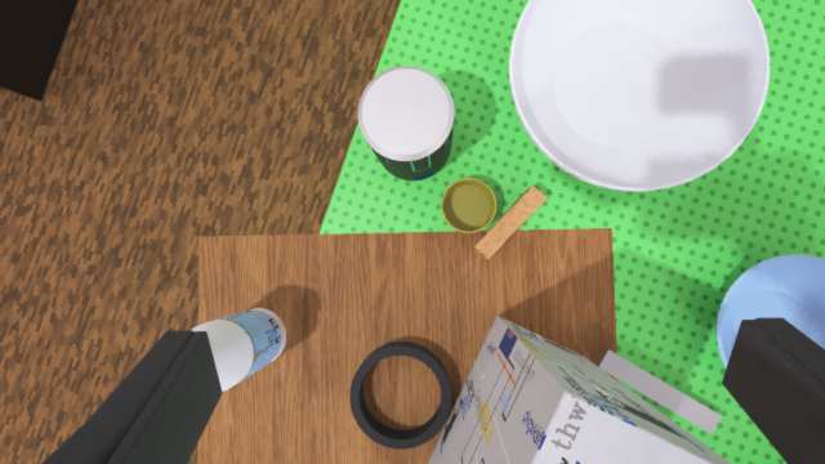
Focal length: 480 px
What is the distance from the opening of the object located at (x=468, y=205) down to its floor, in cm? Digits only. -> 2.2
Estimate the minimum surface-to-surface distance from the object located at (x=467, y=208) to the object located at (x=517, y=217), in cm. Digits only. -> 0.4
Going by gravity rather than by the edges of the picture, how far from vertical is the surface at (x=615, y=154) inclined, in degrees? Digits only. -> 66
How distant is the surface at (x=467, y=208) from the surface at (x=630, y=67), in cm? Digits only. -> 20.4
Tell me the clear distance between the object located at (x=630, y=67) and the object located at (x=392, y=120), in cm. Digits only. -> 5.6
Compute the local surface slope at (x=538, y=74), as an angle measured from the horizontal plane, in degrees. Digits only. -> 28
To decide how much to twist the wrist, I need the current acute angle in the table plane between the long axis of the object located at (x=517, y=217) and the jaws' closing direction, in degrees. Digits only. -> 45
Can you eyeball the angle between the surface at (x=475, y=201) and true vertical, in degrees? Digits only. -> 90
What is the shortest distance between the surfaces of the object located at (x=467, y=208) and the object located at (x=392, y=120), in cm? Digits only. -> 2.0
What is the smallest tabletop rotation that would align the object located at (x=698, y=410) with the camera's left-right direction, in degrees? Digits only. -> 30
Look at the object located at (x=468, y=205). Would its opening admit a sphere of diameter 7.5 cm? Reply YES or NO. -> NO
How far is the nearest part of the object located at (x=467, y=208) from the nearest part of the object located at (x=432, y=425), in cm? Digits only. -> 11.5
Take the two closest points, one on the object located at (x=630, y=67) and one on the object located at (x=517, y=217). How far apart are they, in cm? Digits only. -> 2.7
